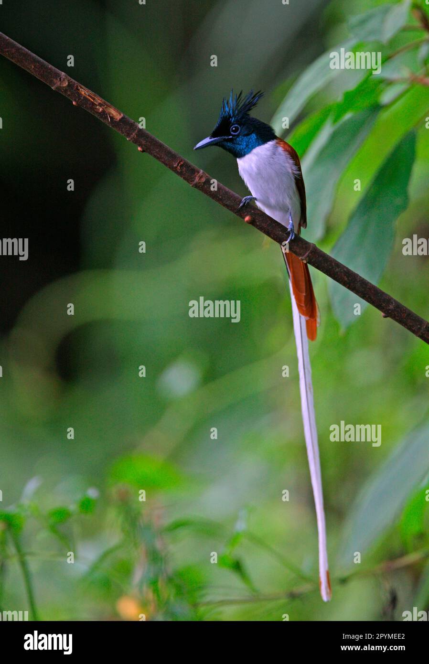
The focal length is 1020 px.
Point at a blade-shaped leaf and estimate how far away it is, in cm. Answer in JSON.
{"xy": [372, 228], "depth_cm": 84.1}
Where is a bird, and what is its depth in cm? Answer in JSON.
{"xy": [289, 209], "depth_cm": 91.2}
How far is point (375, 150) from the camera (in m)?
1.09
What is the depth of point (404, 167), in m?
0.86
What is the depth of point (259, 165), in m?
0.91
